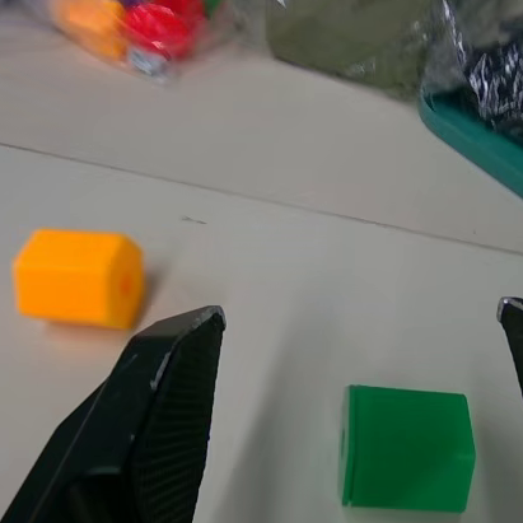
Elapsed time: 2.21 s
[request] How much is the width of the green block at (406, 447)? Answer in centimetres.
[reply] 3.3 centimetres
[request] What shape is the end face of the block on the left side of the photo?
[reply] Hexagonal
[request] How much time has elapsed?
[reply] 2.21 s
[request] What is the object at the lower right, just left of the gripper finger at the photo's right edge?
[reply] It is a green block.
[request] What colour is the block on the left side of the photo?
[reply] Yellow-orange
